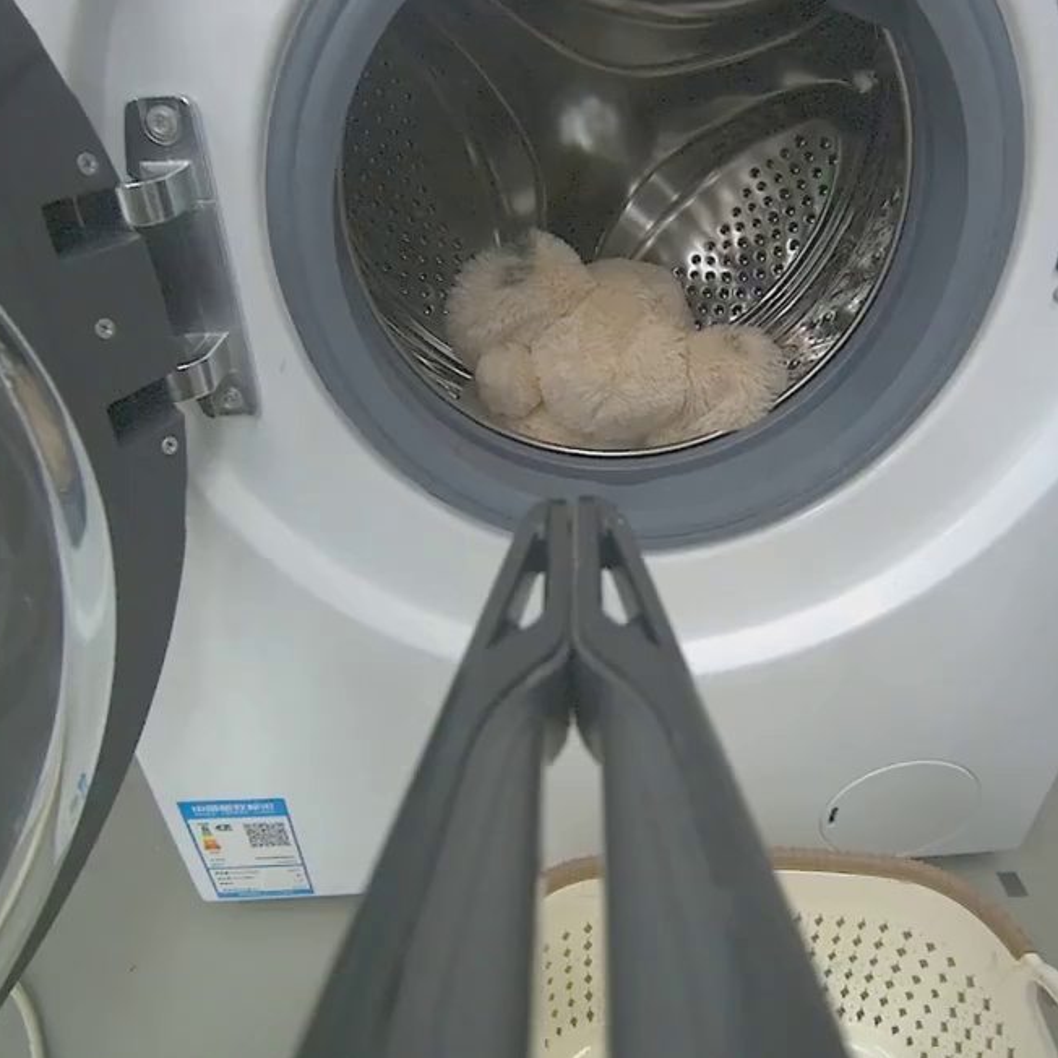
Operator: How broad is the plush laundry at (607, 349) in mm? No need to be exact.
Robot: 123 millimeters
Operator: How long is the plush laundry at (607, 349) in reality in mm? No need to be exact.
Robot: 208 millimeters
